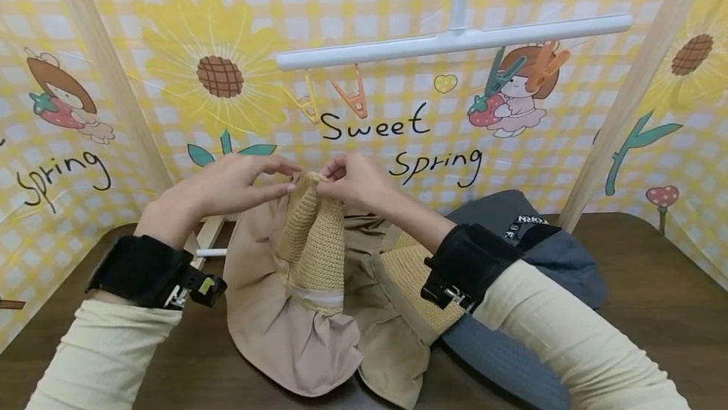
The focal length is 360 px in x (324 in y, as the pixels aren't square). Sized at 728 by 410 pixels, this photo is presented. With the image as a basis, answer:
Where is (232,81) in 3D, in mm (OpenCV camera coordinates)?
(-166, -173, 459)

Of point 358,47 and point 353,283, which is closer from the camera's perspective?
point 358,47

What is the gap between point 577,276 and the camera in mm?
504

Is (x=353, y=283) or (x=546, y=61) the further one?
(x=353, y=283)

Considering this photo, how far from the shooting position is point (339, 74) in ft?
1.509

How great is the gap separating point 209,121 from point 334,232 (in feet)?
0.868

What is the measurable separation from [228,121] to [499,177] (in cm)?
45.1

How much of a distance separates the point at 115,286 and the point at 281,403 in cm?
25.0

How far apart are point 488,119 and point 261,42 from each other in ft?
1.135

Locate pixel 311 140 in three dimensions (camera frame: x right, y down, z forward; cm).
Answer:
(-7.8, -10.5, 53.8)

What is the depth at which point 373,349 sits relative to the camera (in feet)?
1.441

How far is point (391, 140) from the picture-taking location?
1.822 feet

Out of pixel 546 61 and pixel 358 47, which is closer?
pixel 358 47

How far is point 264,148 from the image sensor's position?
21.32 inches

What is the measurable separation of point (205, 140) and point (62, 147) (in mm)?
243

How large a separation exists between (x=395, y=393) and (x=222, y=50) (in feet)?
1.580

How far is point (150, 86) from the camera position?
1.547 ft

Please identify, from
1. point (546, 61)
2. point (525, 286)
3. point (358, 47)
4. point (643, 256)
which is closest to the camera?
point (525, 286)

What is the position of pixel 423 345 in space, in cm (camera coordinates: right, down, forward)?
(7.1, 19.0, 44.3)

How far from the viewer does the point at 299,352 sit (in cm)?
40.7

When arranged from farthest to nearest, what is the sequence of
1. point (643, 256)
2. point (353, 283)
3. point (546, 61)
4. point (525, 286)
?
point (643, 256) → point (353, 283) → point (546, 61) → point (525, 286)

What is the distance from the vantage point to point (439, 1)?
1.405 ft

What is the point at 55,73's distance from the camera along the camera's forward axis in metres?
0.453
